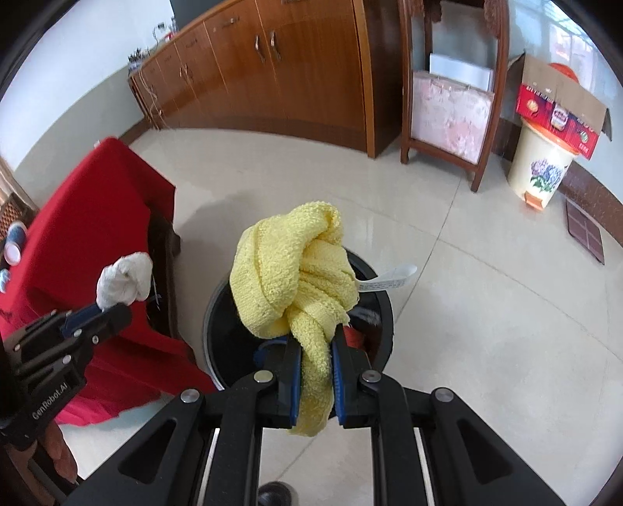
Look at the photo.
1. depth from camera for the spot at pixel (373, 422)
Depth: 6.3 cm.
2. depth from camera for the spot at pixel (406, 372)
Depth: 44.3 cm.
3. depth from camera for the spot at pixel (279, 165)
Depth: 89.7 cm.
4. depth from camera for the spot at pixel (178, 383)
Depth: 34.4 cm.
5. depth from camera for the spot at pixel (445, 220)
Depth: 62.8 cm.
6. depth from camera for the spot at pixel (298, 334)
Depth: 10.3 cm.
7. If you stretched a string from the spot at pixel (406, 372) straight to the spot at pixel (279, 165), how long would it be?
That's roughly 85.0 cm.
